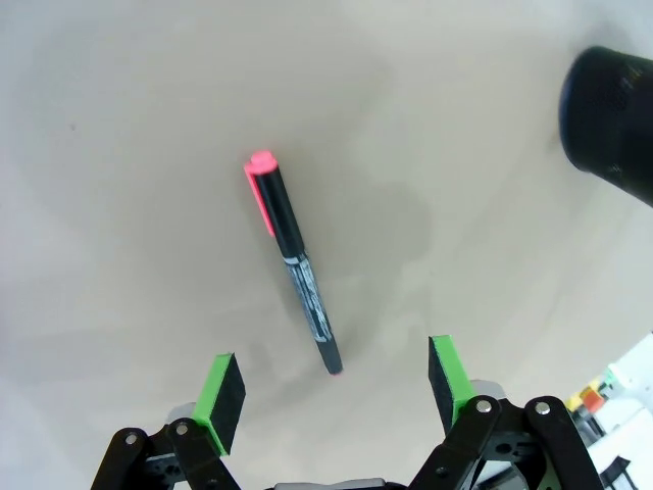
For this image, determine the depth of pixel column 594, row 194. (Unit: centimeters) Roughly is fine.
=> 20cm
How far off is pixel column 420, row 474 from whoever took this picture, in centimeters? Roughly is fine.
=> 8cm
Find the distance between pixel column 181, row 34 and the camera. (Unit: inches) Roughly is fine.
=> 4in
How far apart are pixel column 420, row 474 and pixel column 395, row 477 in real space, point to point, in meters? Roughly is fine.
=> 0.32m
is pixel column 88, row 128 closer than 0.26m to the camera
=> yep
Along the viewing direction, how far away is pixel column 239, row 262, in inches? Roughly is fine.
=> 7in
